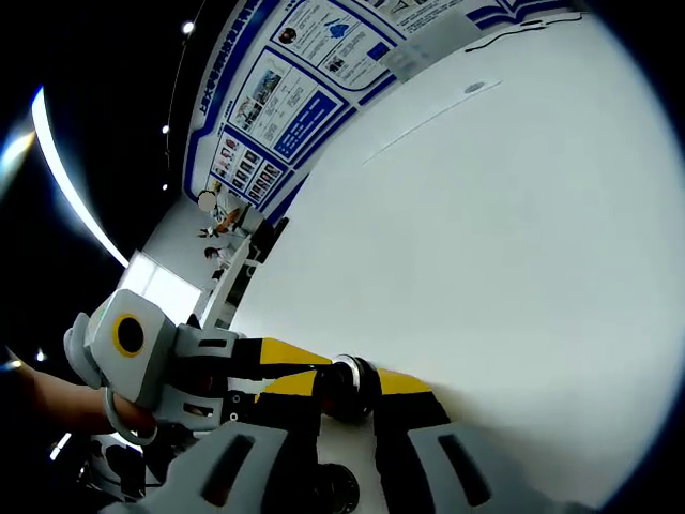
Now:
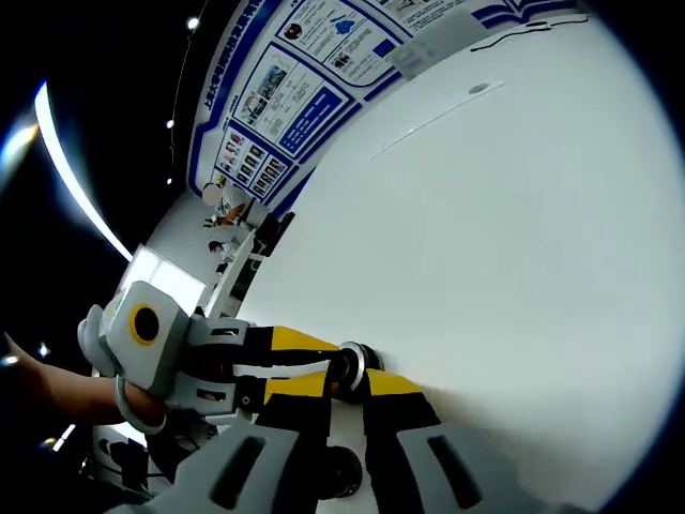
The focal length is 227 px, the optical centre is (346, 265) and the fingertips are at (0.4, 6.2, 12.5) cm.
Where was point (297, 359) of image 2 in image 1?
[287, 373]
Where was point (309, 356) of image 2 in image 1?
[301, 368]
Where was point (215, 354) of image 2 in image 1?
[203, 367]
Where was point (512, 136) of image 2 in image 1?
[509, 134]
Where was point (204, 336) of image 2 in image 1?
[192, 348]
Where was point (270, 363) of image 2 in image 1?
[259, 376]
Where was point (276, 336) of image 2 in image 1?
[265, 349]
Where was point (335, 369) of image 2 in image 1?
[326, 376]
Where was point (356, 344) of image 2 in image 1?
[351, 357]
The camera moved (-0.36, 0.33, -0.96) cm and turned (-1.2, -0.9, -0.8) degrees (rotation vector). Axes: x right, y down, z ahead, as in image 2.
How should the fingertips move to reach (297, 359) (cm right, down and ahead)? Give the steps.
In image 1: (287, 373)
Lens distortion: small
Without the rotation = (287, 373) rotated by (1.2, 0.9, 0.8) degrees = (290, 366)
Shift in x = 290 − 297 = -7 px, too small to triangulate
Depth by eye ≈ 13.9 cm
Right of the camera ≈ -3.3 cm
Down from the camera ≈ 6.2 cm
Offset = (right, down, depth) − fingertips = (-3.3, 6.2, 13.9) − (0.4, 6.2, 12.5) = (-3.7, 0.0, 1.4) cm
Between the fingers? maybe
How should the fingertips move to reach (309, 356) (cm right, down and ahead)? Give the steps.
In image 1: (301, 368)
Lens distortion: small
Without the rotation = (301, 368) rotated by (1.2, 0.9, 0.8) degrees = (304, 361)
Shift in x = 304 − 309 = -5 px, too small to triangulate
Depth by eye ≈ 13.9 cm
Right of the camera ≈ -2.4 cm
Down from the camera ≈ 6.0 cm
Offset = (right, down, depth) − fingertips = (-2.4, 6.0, 13.9) − (0.4, 6.2, 12.5) = (-2.8, -0.2, 1.4) cm
Between the fingers? maybe
